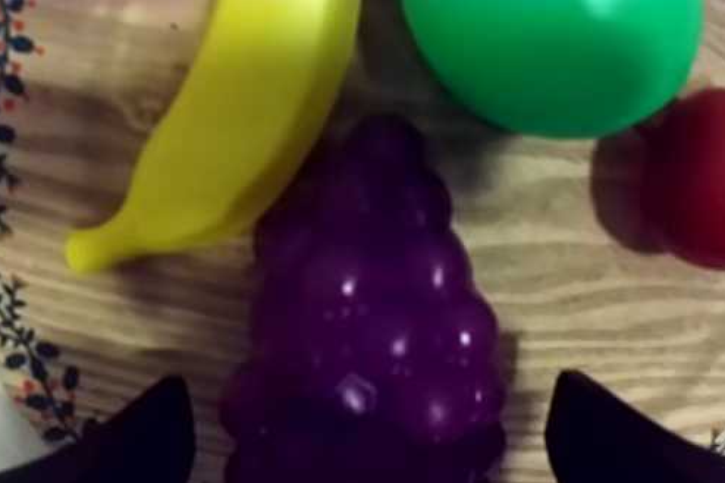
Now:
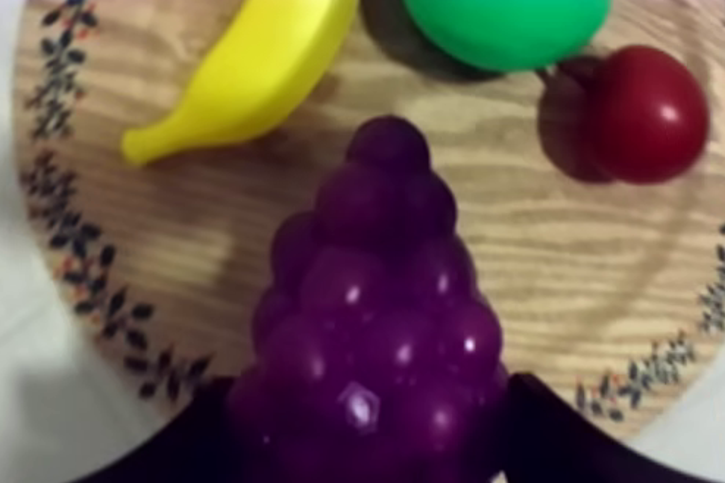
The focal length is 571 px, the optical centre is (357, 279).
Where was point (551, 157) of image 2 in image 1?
[606, 226]
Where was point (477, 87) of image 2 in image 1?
[514, 141]
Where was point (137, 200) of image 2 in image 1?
[95, 310]
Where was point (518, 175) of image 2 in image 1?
[567, 252]
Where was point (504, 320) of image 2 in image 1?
hidden
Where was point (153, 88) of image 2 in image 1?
[99, 169]
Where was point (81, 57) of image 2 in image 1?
[9, 136]
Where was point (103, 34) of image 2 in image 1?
[32, 103]
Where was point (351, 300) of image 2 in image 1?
moved
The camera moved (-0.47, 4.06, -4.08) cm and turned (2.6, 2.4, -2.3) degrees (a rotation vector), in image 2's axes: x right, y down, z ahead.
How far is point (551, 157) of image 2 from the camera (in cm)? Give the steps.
Match in image 1: (606, 226)
Lens distortion: too large to triangulate
Depth ~ 20.4 cm
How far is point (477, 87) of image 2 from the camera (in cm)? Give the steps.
Match in image 1: (514, 141)
Lens distortion: too large to triangulate
Depth ~ 19.7 cm
